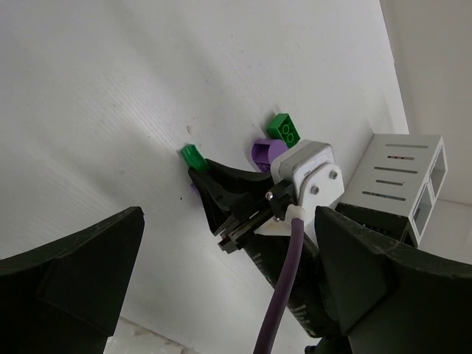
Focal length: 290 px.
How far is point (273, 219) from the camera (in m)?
0.220
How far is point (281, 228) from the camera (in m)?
0.219
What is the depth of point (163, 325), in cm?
34.1
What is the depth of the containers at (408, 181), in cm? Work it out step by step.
Physical size ≈ 16.1 cm
Edge pixels: (362, 157), (437, 196)
Size in the image = sqrt((437 - 362)^2 + (196 - 157)^2) = 85 px
Depth = focal length * physical size / size in the image = 290 * 16.1 / 85 = 54.9 cm
